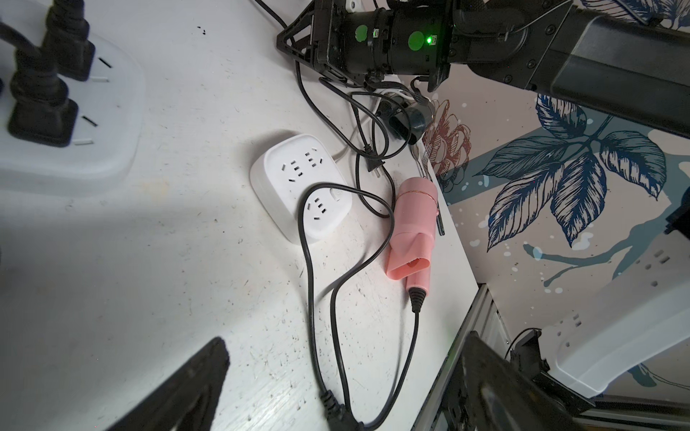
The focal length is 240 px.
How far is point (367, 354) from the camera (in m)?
0.271
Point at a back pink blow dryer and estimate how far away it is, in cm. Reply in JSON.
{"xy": [413, 240], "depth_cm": 32.5}
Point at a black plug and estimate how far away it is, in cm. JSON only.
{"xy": [343, 416], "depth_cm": 20.6}
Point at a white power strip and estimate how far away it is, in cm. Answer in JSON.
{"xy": [82, 168], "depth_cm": 12.7}
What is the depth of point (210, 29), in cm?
25.5
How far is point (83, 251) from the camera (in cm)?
13.9
